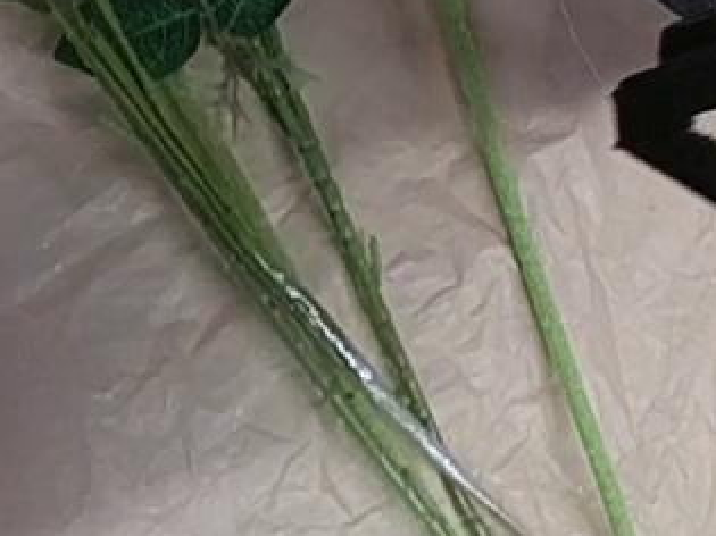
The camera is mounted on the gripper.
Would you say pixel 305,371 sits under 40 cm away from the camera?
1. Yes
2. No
1

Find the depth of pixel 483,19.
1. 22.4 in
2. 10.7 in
2

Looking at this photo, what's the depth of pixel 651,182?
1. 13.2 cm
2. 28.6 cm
2

